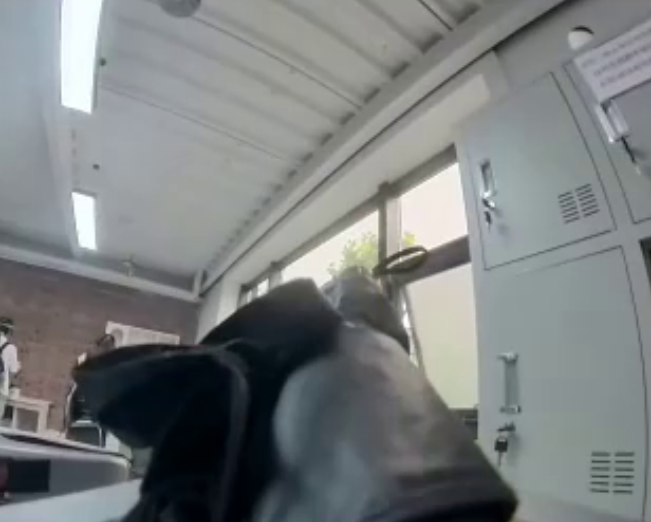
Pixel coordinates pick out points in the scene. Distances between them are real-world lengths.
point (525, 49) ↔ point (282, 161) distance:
187 centimeters
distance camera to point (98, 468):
14 centimeters
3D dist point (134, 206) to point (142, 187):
40 centimeters
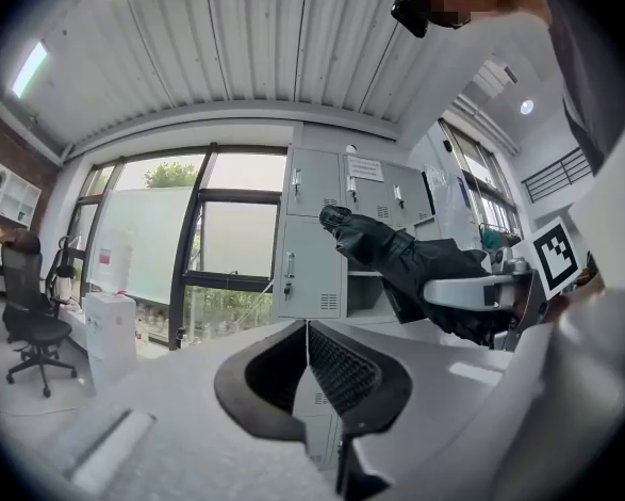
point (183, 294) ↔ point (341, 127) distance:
241 centimeters
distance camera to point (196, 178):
140 centimeters
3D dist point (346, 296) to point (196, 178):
185 centimeters
